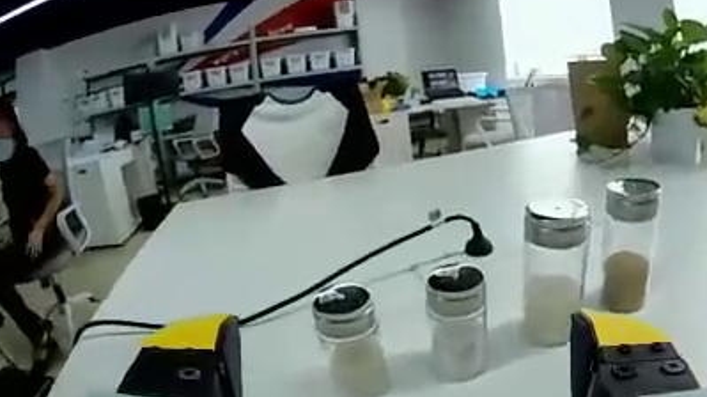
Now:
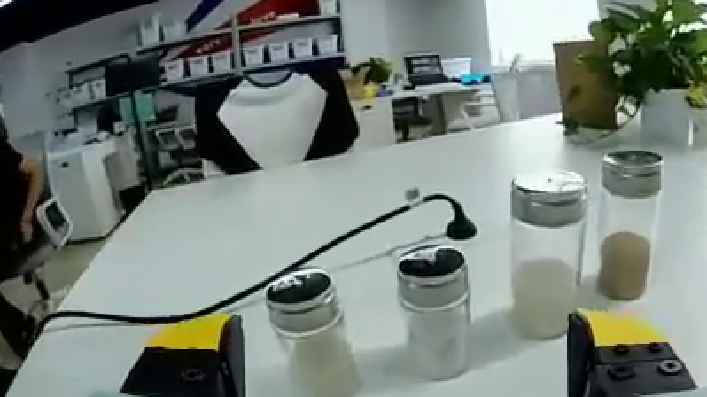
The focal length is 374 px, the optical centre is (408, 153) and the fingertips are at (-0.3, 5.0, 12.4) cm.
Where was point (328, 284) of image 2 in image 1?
[367, 297]
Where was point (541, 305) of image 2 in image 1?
[549, 316]
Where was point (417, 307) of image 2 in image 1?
[442, 317]
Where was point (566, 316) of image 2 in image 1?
[569, 316]
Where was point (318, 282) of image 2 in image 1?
[358, 296]
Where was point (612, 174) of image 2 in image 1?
[614, 201]
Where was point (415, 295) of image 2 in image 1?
[441, 307]
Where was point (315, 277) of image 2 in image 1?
[355, 291]
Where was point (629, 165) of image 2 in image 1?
[630, 193]
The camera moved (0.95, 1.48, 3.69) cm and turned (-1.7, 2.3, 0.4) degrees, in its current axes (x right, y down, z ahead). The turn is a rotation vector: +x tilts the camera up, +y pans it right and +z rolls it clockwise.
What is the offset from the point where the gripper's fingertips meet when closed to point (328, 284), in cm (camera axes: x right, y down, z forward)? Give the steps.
Same point in image 1: (367, 297)
Lens distortion: too large to triangulate
Depth by eye ≈ 20.5 cm
Right of the camera ≈ -4.7 cm
Down from the camera ≈ 7.6 cm
Offset = (right, down, depth) − fingertips = (-4.7, 7.6, 20.5) − (-0.3, 5.0, 12.4) = (-4.4, 2.6, 8.1) cm
Is that point where the fingertips would close? no
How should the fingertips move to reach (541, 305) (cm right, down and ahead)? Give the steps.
Same point in image 1: (549, 316)
Lens distortion: too large to triangulate
Depth by eye ≈ 24.2 cm
Right of the camera ≈ 9.6 cm
Down from the camera ≈ 11.0 cm
Offset = (right, down, depth) − fingertips = (9.6, 11.0, 24.2) − (-0.3, 5.0, 12.4) = (9.9, 6.0, 11.8) cm
Is that point where the fingertips would close? no
